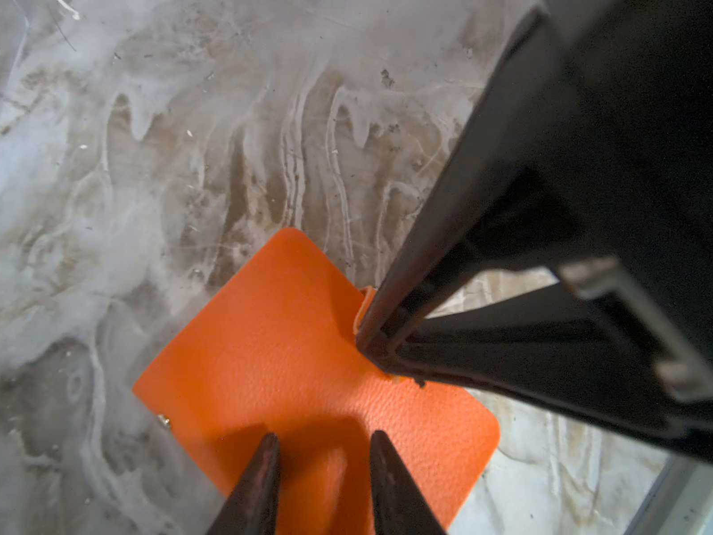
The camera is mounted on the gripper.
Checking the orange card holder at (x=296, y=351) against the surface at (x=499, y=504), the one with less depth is the orange card holder at (x=296, y=351).
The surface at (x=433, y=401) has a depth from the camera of 10.3 centimetres.
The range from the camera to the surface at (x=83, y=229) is 10.4 centimetres.
